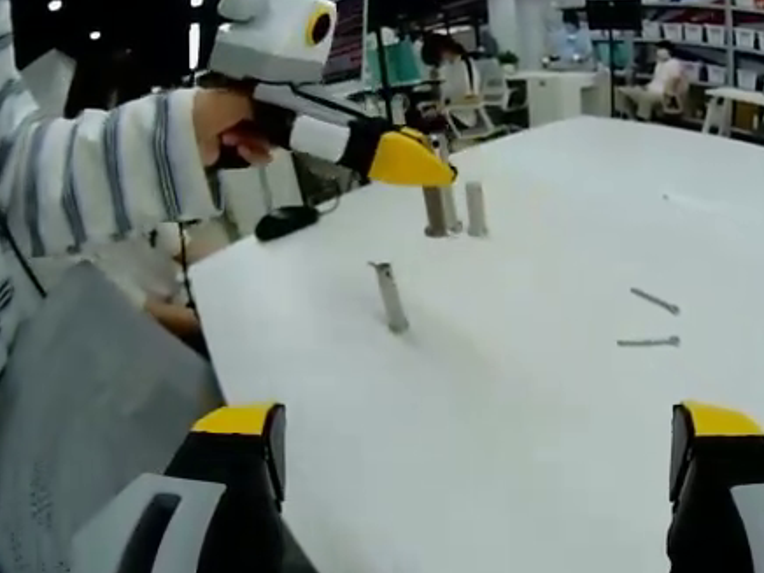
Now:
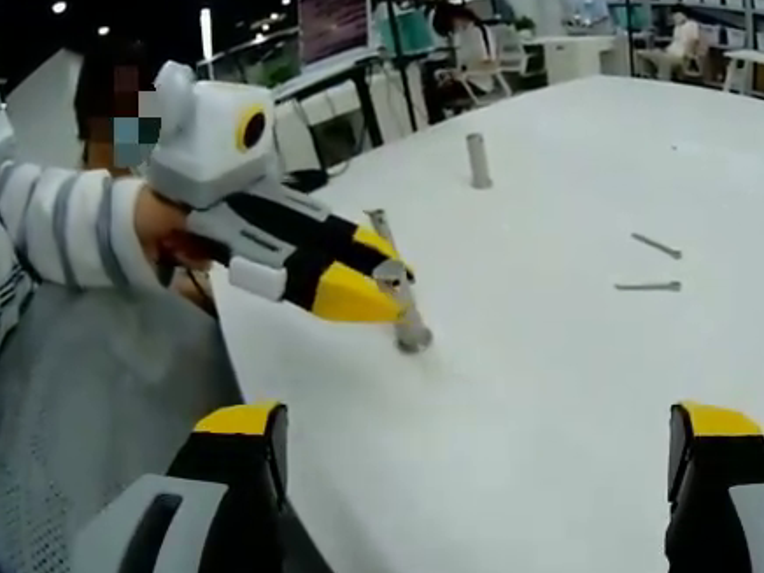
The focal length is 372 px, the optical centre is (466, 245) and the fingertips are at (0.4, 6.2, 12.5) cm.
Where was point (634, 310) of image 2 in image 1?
[633, 364]
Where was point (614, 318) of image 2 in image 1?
[614, 371]
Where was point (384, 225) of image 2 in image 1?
[390, 278]
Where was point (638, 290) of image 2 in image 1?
[638, 345]
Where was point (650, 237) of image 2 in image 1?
[649, 292]
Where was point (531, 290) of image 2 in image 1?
[535, 345]
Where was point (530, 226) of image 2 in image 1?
[529, 280]
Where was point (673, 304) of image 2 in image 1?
[672, 357]
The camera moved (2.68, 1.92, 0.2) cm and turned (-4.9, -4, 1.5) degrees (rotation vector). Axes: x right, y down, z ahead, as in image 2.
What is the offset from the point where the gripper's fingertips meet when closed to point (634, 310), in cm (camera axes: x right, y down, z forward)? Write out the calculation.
Same point in image 1: (633, 364)
Lens distortion: too large to triangulate
Depth ~ 24.2 cm
Right of the camera ~ 11.9 cm
Down from the camera ~ 4.6 cm
From the fingertips = (right, down, depth) - fingertips = (11.9, 4.6, 24.2) - (0.4, 6.2, 12.5) = (11.5, -1.6, 11.7) cm
Would the fingertips close on that exact spot? no
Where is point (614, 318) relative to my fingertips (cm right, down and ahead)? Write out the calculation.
Same point in image 1: (614, 371)
Lens distortion: too large to triangulate
Depth ~ 24.0 cm
Right of the camera ~ 10.2 cm
Down from the camera ~ 5.0 cm
From the fingertips = (right, down, depth) - fingertips = (10.2, 5.0, 24.0) - (0.4, 6.2, 12.5) = (9.8, -1.2, 11.5) cm
Would the fingertips close on that exact spot? no
